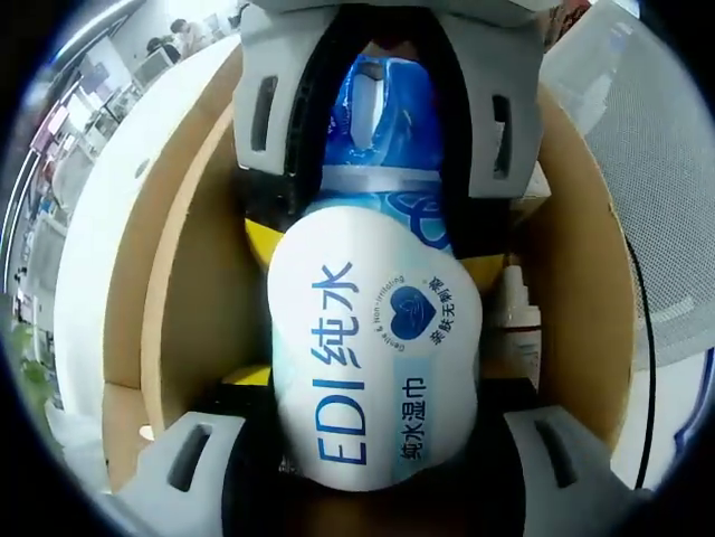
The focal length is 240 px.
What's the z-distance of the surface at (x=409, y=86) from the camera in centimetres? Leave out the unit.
12.1
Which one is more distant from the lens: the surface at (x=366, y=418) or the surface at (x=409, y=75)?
surface at (x=409, y=75)
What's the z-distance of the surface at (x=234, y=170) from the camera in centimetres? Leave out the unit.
7.9
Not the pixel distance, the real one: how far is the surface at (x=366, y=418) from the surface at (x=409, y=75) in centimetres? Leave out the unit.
18.5
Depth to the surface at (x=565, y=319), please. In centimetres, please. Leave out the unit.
7.9
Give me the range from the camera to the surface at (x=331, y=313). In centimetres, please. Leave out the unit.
7.2
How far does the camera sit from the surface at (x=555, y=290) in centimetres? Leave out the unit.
9.0
